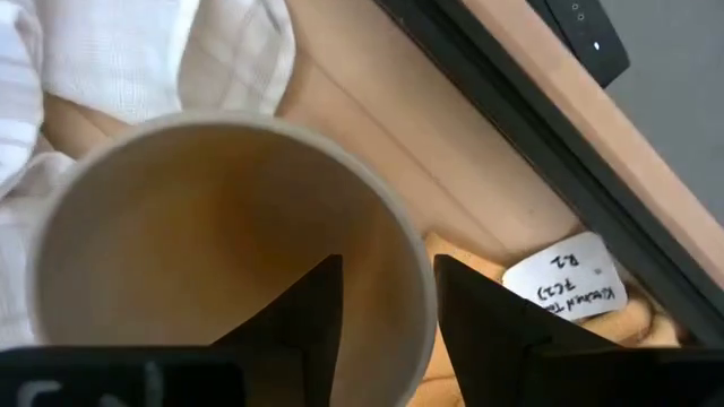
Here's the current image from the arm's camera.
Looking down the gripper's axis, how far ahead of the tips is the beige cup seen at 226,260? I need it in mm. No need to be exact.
34
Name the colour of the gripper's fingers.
The gripper's fingers are black.
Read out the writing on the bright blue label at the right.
The label at the right is white, not blue, and its writing appears to include "R2" and "7(2)".
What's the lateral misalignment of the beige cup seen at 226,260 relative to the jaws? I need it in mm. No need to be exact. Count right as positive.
-64
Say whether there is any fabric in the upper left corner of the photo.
Yes, there is fabric in the upper left corner.
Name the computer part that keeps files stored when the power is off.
The storage drive, such as an SSD
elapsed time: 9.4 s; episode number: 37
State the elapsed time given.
9.4 s
